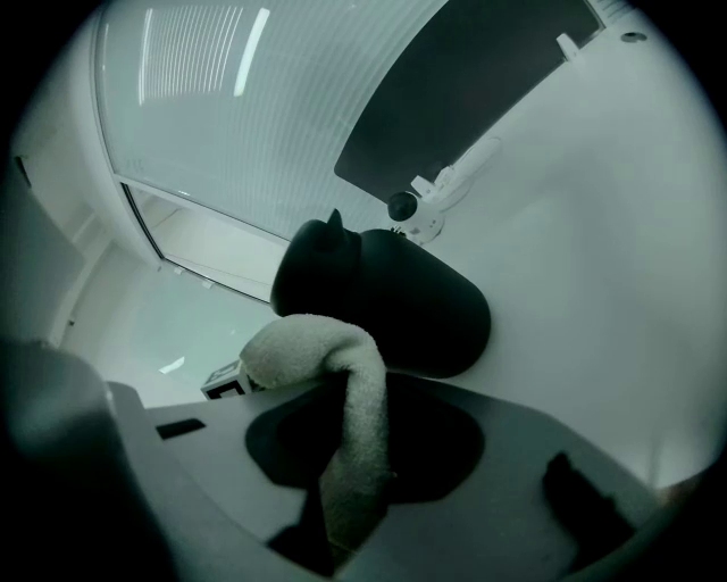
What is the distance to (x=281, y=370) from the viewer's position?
0.081m

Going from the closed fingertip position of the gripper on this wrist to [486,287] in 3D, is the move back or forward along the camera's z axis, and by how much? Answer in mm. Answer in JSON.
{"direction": "forward", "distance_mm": 87}

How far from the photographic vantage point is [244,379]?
0.555 feet

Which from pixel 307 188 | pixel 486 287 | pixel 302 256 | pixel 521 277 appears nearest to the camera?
pixel 302 256

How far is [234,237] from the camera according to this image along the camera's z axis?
3.748 feet

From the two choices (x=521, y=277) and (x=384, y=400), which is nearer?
(x=384, y=400)

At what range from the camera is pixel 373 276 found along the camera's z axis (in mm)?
122

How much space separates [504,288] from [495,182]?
19.6cm

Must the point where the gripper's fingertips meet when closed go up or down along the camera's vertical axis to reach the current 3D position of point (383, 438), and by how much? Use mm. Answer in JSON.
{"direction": "down", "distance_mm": 29}

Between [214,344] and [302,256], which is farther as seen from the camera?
[214,344]

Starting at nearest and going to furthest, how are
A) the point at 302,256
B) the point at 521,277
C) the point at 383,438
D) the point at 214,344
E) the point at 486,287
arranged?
the point at 383,438 → the point at 302,256 → the point at 521,277 → the point at 486,287 → the point at 214,344

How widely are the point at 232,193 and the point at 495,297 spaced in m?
0.848

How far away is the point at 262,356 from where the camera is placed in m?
0.081

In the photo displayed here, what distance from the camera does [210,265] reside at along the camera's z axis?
1221mm

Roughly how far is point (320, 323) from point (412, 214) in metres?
0.295

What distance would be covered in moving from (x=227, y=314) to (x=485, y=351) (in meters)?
1.642

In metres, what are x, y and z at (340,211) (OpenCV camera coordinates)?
(-0.095, -0.281, 0.576)

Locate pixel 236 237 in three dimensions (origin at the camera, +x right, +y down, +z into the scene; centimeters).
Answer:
(-104.0, -43.0, 114.8)

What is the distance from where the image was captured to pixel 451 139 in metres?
0.297

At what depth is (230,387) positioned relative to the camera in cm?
15.3

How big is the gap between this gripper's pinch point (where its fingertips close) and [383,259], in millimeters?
81

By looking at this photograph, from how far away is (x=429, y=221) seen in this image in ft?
1.033

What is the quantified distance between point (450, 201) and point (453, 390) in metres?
0.373

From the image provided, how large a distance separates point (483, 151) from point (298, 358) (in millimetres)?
474

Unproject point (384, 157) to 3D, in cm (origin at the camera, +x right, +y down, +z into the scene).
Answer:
(4.4, -33.0, 36.1)

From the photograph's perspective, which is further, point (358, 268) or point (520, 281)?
point (520, 281)

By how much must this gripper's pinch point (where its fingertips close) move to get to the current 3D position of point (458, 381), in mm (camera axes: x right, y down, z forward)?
(116, 55, 71)
